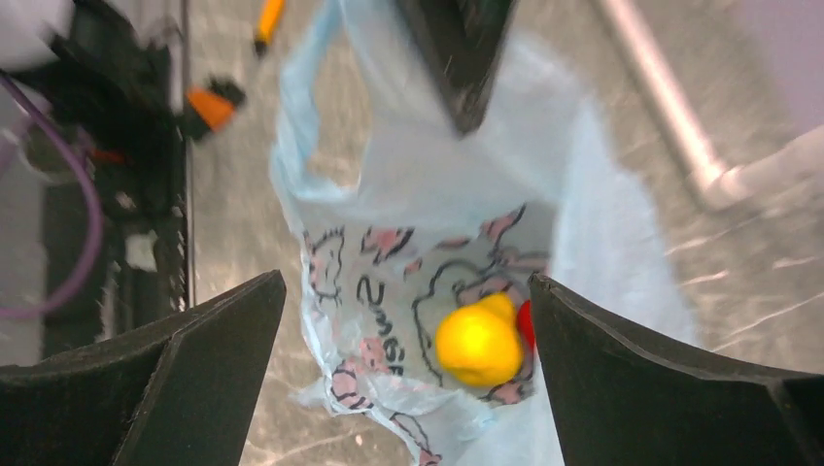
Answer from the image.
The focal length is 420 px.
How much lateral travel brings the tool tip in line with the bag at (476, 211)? Seen from the wrist camera, the bag is offset from the fingertips by 4.8cm right.
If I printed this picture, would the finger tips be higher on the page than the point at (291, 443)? Yes.
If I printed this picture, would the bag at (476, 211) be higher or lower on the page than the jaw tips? The bag at (476, 211) is higher in the picture.
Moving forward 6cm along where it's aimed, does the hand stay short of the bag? Yes
